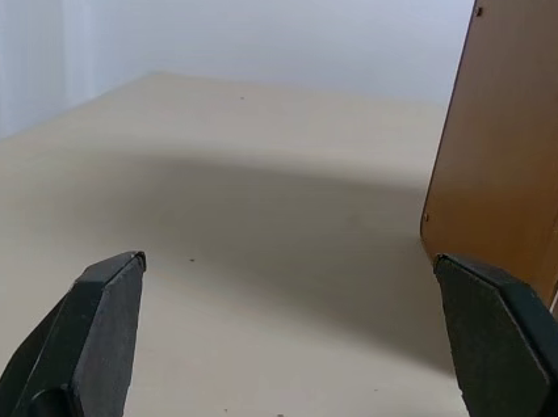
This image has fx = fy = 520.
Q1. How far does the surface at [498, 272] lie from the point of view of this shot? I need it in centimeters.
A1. About 9.4 centimeters

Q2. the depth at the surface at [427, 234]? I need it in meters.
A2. About 0.335 meters

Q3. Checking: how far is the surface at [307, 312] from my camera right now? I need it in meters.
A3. About 0.261 meters

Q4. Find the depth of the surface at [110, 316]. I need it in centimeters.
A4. About 8.3 centimeters

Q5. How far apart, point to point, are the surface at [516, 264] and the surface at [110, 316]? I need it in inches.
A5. About 7.8 inches

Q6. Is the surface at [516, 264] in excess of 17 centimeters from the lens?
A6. Yes

